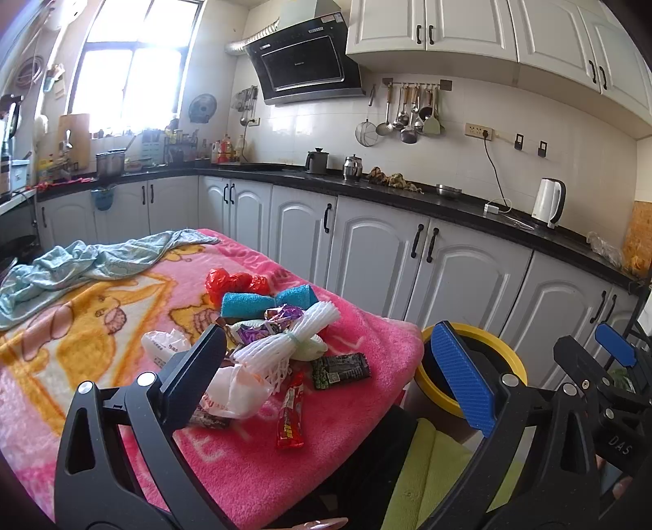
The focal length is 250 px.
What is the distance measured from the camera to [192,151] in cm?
186.8

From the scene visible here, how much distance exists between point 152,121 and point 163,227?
1.019 metres

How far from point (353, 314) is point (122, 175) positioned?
168.1 cm

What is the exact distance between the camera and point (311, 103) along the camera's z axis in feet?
5.216

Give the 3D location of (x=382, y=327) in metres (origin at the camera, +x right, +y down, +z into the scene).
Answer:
(0.099, 0.120, 0.424)

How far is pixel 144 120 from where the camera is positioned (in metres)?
1.477

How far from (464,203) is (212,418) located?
47.40 inches

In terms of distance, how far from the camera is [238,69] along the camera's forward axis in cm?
194.9

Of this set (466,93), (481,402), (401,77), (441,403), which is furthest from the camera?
(401,77)

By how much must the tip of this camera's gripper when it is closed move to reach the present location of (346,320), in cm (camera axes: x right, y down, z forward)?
(3.6, 7.1, 29.7)

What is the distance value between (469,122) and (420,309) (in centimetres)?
103.4

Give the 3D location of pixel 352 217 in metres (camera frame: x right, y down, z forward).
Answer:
(0.108, -0.171, 1.005)

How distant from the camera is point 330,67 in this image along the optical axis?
1.255 m

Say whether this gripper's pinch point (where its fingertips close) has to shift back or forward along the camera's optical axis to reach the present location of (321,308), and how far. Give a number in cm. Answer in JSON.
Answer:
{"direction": "forward", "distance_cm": 17.5}

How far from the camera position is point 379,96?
51.22 inches

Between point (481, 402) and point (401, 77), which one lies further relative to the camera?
point (401, 77)

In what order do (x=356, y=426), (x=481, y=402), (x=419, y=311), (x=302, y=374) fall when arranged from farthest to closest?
(x=419, y=311), (x=302, y=374), (x=356, y=426), (x=481, y=402)

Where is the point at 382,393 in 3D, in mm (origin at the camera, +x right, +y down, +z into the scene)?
(73, 174, 287)

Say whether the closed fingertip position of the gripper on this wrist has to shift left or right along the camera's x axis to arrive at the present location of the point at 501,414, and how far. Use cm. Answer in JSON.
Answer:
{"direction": "right", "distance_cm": 5.2}

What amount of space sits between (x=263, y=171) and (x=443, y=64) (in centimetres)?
122.5

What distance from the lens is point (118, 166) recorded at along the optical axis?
1.147 meters

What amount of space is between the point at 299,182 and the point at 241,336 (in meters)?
0.944

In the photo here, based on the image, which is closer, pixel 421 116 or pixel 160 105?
pixel 421 116

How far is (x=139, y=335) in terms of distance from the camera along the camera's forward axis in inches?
11.89

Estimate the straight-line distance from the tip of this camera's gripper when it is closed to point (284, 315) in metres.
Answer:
0.177

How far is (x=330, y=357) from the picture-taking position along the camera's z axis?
327 mm

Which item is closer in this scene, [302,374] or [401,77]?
[302,374]
